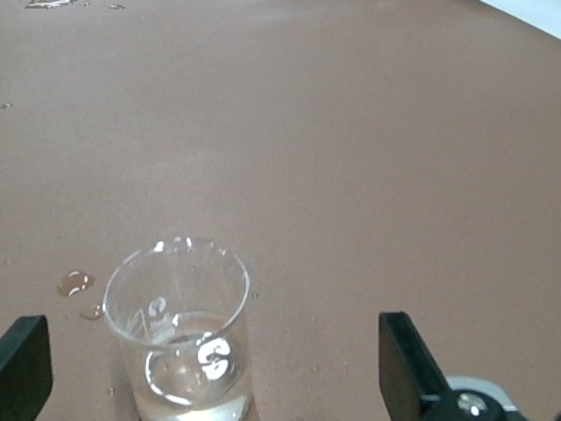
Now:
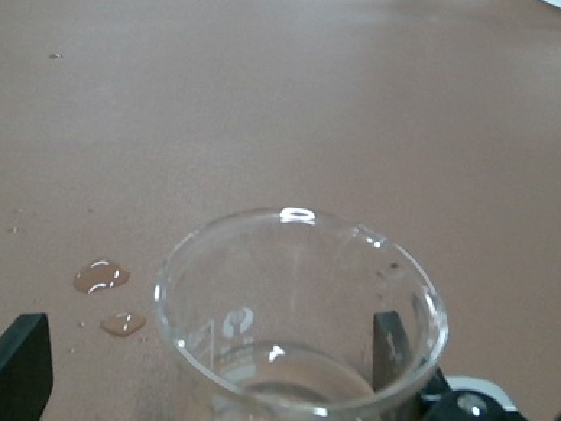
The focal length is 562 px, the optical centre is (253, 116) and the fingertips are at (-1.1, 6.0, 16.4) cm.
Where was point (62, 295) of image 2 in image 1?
[52, 300]
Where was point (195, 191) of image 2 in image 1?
[134, 208]
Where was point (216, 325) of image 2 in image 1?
[144, 311]
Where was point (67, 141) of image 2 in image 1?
[31, 184]
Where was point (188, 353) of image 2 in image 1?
[126, 333]
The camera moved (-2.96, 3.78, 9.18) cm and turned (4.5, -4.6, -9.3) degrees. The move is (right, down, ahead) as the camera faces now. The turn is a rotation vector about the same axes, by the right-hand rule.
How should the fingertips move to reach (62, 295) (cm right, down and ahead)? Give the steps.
Match in image 1: (52, 300)
Lens distortion: small, but the shift is too small to rely on once the turn is undone
Depth by eye ≈ 17.8 cm
Right of the camera = (x - centre x) × depth / focal length = (62 - 253) × 17.8 / 562 = -6.0 cm
Down from the camera = (y - centre y) × depth / focal length = (295 - 116) × 17.8 / 562 = 5.7 cm
Offset = (right, down, depth) - fingertips = (-6.0, 5.7, 17.8) - (-1.1, 6.0, 16.4) = (-4.9, -0.3, 1.4) cm
Between the fingers? maybe
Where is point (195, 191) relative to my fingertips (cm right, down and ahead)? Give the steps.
Match in image 1: (134, 208)
Lens distortion: small
Corrected for the turn = (134, 208) rotated by (-4.5, 4.6, 9.3) degrees = (162, 235)
Shift in y = 235 - 191 = 44 px
Pixels from centre = 235 - 116 = 119 px
Depth = (focal length × move down - pixels from centre × move ahead) / shift = (562 × 3.78 - 119 × 9.18) / 44 = (2124.36 - 1092.42) / 44 = 1031.94 / 44 = 23.5 cm
Right of the camera = (x - centre x) × depth / focal length = (195 - 253) × 23.5 / 562 = -2.4 cm
Down from the camera = (y - centre y) × depth / focal length = (191 - 116) × 23.5 / 562 = 3.1 cm
Offset = (right, down, depth) - fingertips = (-2.4, 3.1, 23.5) - (-1.1, 6.0, 16.4) = (-1.3, -2.9, 7.1) cm
Between the fingers? no
